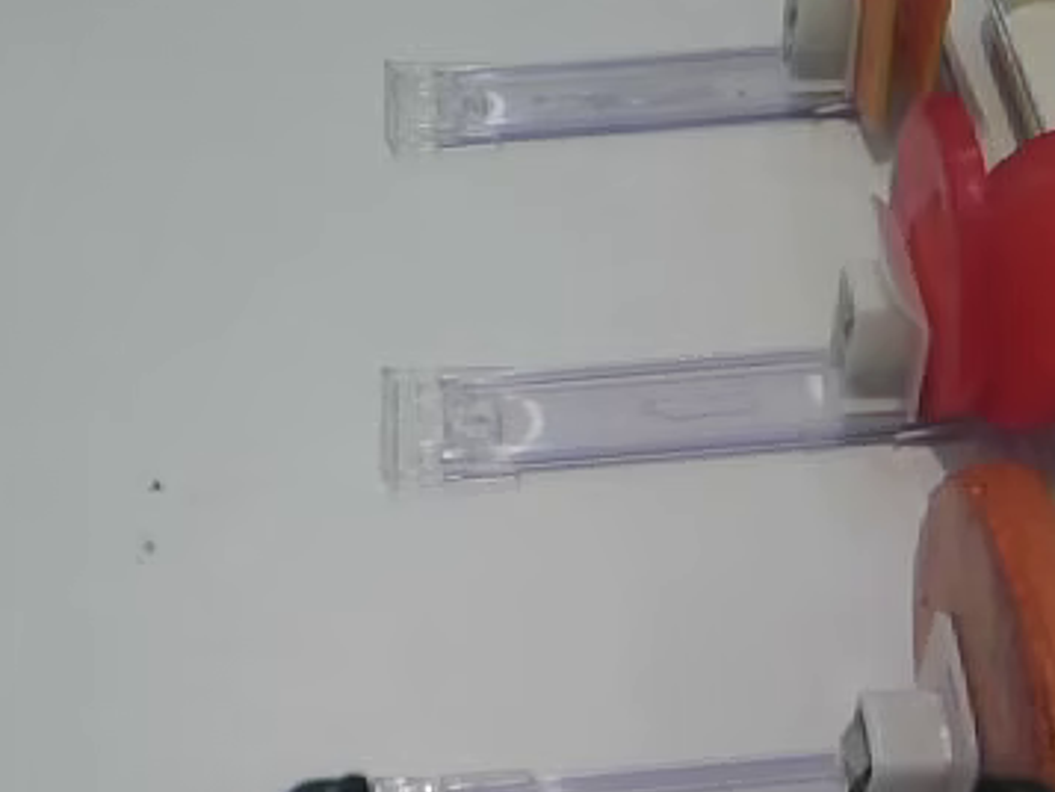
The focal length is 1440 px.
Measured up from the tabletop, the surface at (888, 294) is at 4.6 centimeters.
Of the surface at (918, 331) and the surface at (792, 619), the surface at (792, 619) is lower.
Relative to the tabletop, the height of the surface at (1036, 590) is 9.8 centimeters.
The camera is 31.7 centimeters above the tabletop.
